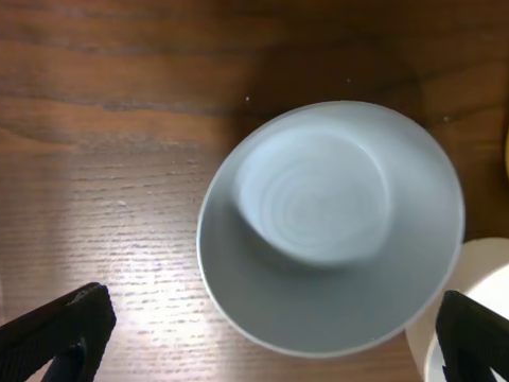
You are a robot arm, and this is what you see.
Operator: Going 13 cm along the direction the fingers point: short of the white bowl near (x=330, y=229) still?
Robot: no
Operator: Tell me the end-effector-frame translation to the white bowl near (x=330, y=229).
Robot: 3.5 cm to the right; 3.3 cm down; 10.0 cm forward
